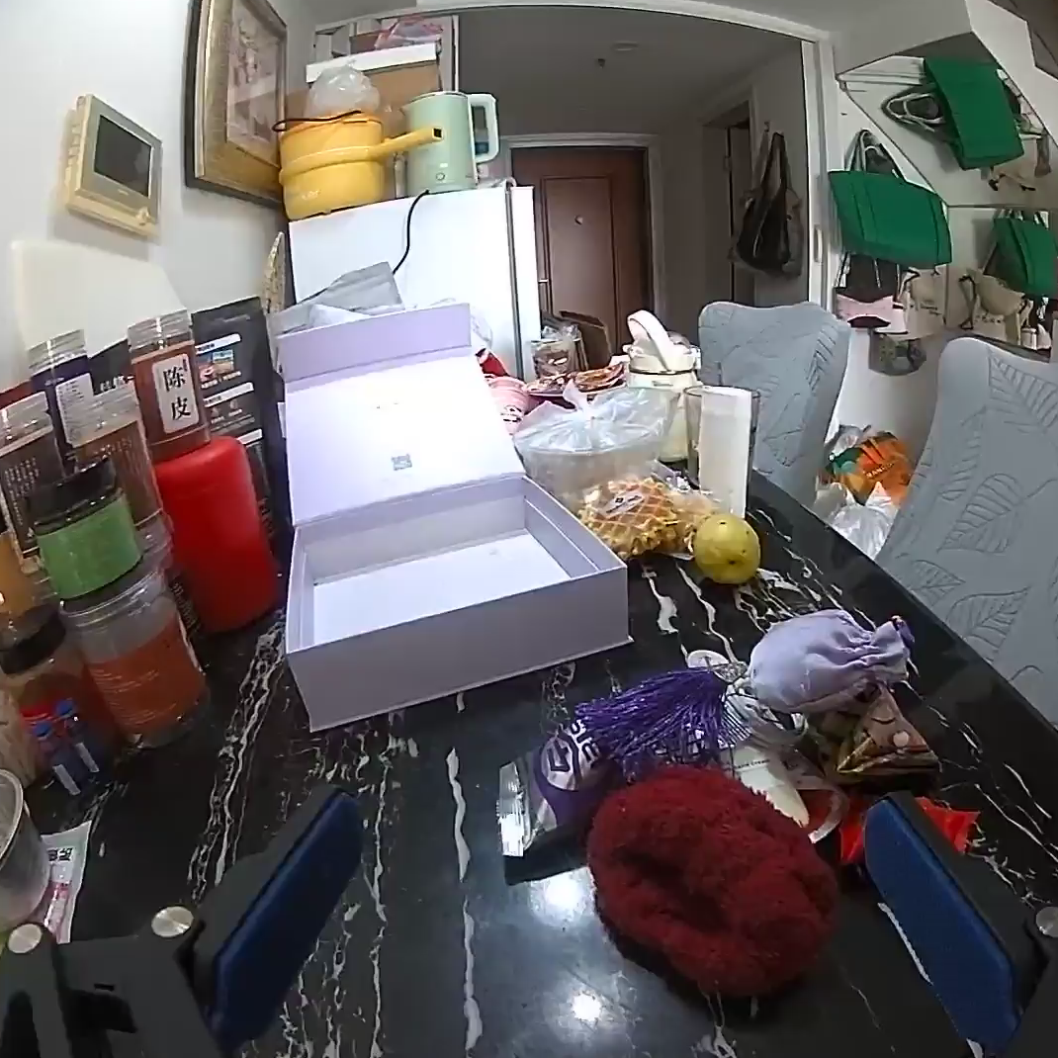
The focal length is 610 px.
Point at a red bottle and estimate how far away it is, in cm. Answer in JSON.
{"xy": [206, 487], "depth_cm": 39.3}
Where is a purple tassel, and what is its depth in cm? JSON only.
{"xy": [672, 715], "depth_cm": 27.0}
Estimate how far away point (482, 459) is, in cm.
56.1
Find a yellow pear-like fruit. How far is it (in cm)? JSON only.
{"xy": [722, 546], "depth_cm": 45.4}
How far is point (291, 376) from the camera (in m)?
0.581
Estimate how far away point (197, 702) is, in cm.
35.0
